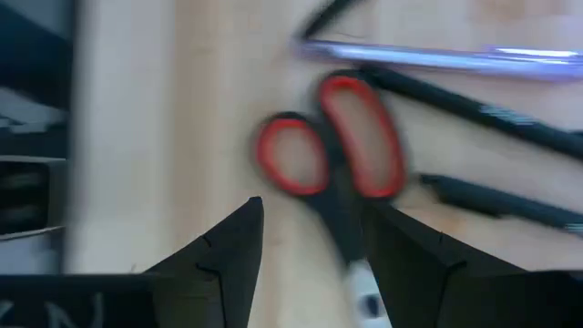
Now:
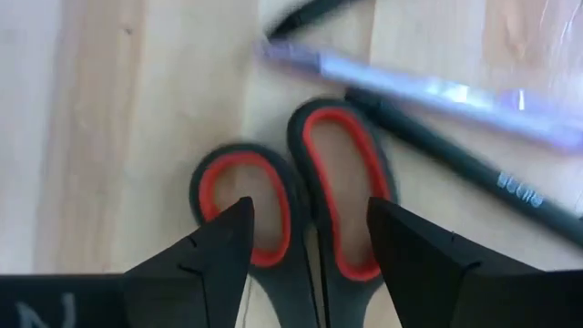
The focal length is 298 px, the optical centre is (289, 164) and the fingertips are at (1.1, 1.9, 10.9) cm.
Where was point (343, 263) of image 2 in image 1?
[367, 188]
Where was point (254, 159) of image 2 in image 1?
[295, 123]
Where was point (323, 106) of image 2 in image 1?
[337, 75]
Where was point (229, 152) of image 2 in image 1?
[279, 119]
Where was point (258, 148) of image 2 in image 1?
[296, 114]
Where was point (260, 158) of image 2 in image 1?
[299, 122]
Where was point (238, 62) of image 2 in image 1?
[279, 58]
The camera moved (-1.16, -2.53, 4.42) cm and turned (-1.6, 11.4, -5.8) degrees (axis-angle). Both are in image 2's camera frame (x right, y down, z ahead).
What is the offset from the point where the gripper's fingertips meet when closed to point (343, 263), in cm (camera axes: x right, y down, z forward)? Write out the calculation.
Same point in image 1: (367, 188)
Lens distortion: small
With the camera's turn undone = (367, 188) rotated by (1.6, -11.4, 5.8) degrees = (304, 184)
Parallax in y = 184 − 263 = -79 px
Pixels from centre = 184 − 164 = 20 px
Depth = (focal length × move down − pixels from centre × move ahead) / parallax = (298 × (-2.53) − 20 × 4.42) / (-79) = (-753.94 − 88.4) / (-79) = -842.34 / (-79) = 10.7 cm
Right of the camera = (x − centre x) × depth / focal length = (343 − 289) × 10.7 / 298 = 1.9 cm
Down from the camera = (y − centre y) × depth / focal length = (263 − 164) × 10.7 / 298 = 3.6 cm
From the fingertips = (right, down, depth) − fingertips = (1.9, 3.6, 10.7) − (1.1, 1.9, 10.9) = (0.8, 1.7, -0.2) cm
Between the fingers? maybe
